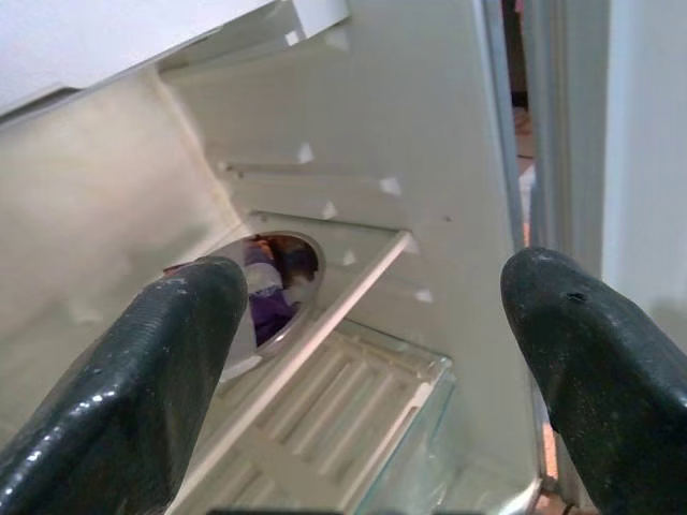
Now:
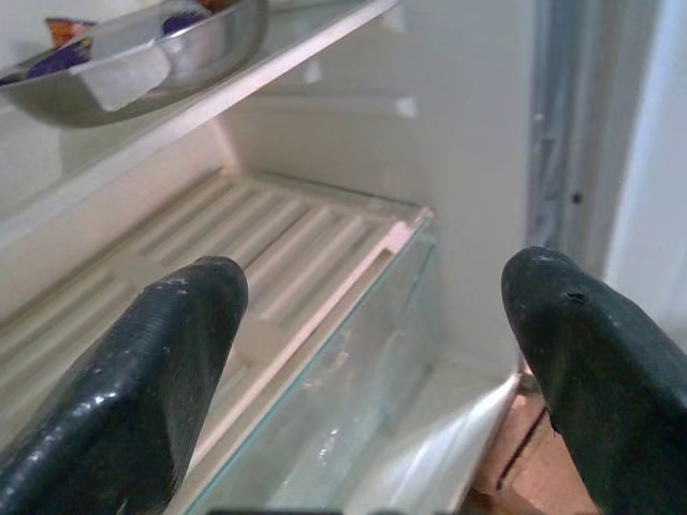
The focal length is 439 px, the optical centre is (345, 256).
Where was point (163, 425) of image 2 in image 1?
on the gripper
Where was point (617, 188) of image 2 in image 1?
hidden
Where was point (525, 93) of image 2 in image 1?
hidden
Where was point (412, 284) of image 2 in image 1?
[438, 418]
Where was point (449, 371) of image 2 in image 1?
[476, 474]
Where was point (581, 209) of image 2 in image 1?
hidden
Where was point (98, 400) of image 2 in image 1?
on the gripper
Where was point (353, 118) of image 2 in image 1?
[384, 293]
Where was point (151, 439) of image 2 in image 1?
on the gripper
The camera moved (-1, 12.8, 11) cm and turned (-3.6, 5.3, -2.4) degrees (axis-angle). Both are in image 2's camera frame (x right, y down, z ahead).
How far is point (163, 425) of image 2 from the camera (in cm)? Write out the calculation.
Match in image 1: it moves with the camera, so can't triangulate
Depth by eye ≈ 6.5 cm
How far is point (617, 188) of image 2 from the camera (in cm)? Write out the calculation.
Match in image 1: hidden, so can't triangulate
Depth by eye ≈ 28.7 cm
